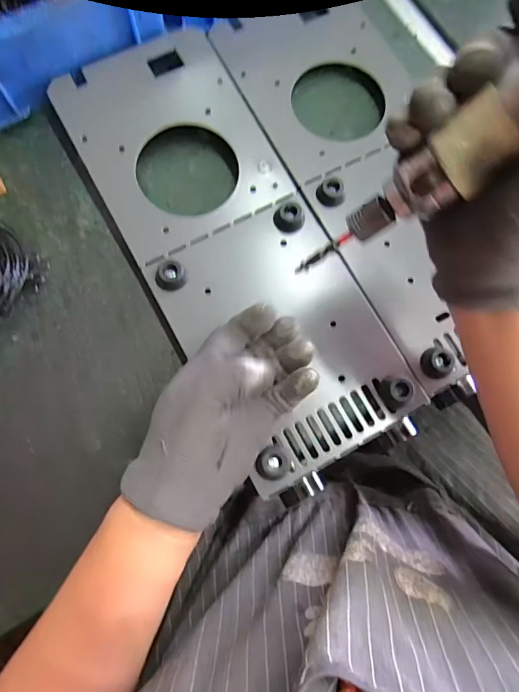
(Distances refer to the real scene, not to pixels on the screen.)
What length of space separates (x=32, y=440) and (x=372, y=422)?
25.8 cm

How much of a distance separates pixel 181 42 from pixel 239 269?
0.223 metres

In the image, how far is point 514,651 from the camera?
0.753ft

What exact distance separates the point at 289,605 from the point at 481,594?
13.1 cm

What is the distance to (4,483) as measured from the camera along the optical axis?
31.5 cm

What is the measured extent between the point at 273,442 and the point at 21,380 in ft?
0.667

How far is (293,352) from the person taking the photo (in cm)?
28.6

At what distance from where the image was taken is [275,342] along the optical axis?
305 mm

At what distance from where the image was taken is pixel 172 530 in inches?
9.67

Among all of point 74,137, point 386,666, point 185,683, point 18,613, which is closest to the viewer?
point 386,666

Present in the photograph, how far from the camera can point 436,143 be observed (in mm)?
187

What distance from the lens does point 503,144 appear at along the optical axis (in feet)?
0.570

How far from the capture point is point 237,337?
0.299 m

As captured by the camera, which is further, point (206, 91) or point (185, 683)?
point (206, 91)

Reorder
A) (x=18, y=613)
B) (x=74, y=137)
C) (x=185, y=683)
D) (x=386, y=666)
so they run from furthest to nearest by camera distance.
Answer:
(x=74, y=137) → (x=18, y=613) → (x=185, y=683) → (x=386, y=666)

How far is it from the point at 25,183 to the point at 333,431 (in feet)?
1.111

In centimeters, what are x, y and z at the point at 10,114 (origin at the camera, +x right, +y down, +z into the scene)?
(-21.9, -20.4, 37.4)

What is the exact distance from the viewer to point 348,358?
33.8 cm

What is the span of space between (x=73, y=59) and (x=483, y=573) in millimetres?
524

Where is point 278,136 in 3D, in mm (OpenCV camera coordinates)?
(17, -186, 376)

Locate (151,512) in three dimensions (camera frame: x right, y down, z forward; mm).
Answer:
(-59, 91, 230)

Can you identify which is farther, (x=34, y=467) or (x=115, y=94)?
(x=115, y=94)
